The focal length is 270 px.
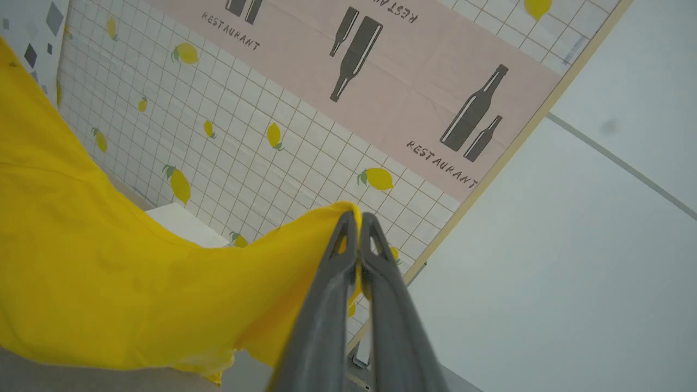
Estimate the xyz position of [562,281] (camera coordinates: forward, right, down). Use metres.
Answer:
(0.717, 0.585, 0.238)

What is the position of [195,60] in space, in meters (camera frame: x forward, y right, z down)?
(0.665, -0.387, -0.338)

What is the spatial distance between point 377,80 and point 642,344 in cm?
101.6

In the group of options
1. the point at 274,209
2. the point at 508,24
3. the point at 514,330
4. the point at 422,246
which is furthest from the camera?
the point at 514,330

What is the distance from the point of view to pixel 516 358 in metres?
0.803

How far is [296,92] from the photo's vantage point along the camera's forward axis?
619 millimetres

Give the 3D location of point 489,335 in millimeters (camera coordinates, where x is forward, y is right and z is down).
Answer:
(809, 430, 433)

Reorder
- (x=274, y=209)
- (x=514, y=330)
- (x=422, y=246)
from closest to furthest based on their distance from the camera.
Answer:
(x=422, y=246) → (x=274, y=209) → (x=514, y=330)

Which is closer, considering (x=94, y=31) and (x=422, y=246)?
(x=422, y=246)

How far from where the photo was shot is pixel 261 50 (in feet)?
2.020

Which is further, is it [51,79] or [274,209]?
[51,79]

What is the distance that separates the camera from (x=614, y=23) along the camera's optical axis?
17.23 inches

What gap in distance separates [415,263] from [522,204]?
33.6 centimetres

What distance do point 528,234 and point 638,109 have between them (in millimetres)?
379

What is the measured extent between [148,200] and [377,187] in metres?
0.728

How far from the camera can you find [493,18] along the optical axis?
0.487 m

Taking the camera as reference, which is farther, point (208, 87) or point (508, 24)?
point (208, 87)

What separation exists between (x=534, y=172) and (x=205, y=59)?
879 millimetres

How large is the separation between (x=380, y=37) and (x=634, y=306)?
0.951m

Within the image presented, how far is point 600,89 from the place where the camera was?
23.71 inches

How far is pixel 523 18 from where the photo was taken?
0.475m

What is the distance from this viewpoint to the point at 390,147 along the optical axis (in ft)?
1.944

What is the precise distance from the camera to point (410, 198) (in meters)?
0.606
